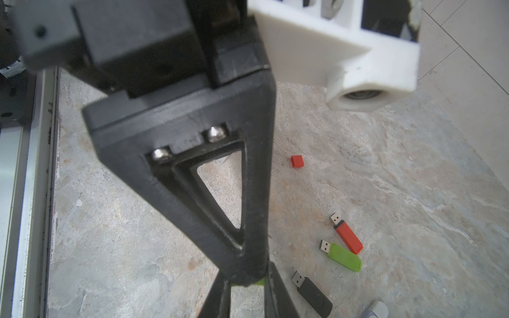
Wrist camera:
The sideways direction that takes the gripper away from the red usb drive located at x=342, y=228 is left.
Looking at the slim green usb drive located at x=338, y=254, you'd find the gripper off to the left in this shot.
